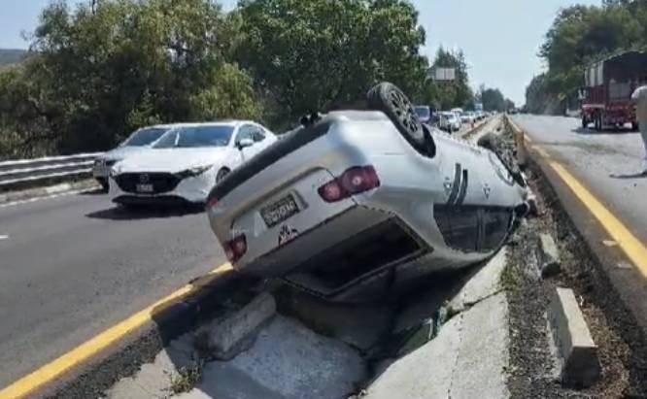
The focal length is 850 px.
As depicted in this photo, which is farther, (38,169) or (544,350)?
(38,169)

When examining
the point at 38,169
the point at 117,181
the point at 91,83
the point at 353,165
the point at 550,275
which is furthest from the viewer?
the point at 91,83

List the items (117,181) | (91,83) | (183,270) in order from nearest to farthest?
(183,270) → (117,181) → (91,83)

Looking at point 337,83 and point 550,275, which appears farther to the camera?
point 337,83

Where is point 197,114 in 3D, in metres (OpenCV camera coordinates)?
(-4.56, -3.10, 30.70)

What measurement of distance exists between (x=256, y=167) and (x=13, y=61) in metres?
28.4

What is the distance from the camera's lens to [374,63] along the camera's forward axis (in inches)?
2168

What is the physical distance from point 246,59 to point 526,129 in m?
18.0

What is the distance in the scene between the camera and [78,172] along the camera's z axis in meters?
22.0

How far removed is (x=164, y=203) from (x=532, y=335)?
8.60m

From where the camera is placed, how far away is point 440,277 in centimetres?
704

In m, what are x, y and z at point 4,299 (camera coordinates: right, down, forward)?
(-2.66, 0.83, 7.05)

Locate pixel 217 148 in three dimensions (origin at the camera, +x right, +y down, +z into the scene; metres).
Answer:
(-1.75, -0.85, 13.94)

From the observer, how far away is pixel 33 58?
29828 millimetres

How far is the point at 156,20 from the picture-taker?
95.9 feet

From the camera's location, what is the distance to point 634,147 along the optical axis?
24266 millimetres

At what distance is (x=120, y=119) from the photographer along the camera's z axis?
29.7 metres

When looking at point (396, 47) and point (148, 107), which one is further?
point (396, 47)

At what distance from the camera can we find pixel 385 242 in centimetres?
600

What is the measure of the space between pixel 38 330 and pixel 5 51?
107 feet

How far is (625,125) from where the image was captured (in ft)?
132

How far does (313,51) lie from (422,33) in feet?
38.5

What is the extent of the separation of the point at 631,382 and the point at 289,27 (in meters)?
49.9
